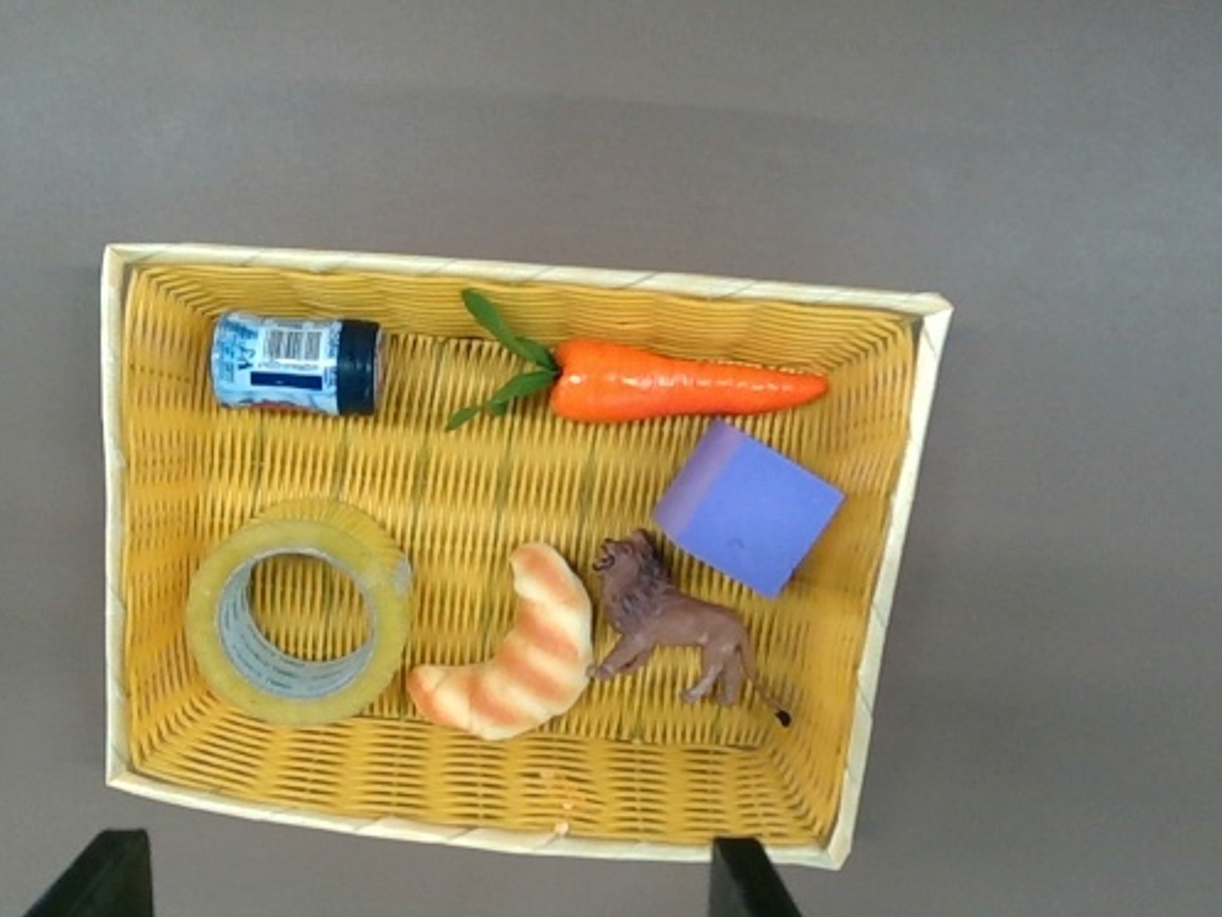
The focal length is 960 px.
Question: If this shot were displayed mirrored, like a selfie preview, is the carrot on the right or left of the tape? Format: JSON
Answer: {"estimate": "left"}

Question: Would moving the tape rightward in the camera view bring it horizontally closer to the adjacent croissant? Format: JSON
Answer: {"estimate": "yes"}

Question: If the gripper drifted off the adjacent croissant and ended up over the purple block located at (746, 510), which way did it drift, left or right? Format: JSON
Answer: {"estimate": "right"}

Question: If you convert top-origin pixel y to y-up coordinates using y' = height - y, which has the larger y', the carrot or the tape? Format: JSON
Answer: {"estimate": "the carrot"}

